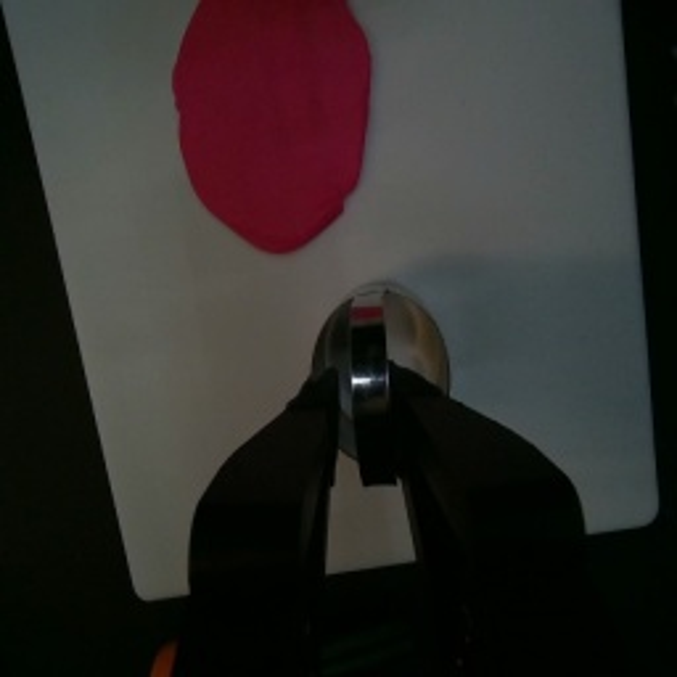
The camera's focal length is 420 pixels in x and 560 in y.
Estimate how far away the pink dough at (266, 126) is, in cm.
20.9
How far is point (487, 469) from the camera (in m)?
0.079
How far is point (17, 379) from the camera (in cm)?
23.8
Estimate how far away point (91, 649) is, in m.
0.252
